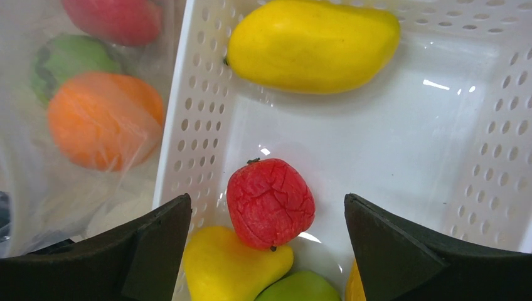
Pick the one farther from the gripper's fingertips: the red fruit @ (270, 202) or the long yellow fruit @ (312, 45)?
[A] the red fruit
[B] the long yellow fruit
B
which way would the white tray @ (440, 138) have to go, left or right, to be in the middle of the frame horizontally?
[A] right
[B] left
B
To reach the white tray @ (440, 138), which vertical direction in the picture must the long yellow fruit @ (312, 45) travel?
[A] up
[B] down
B
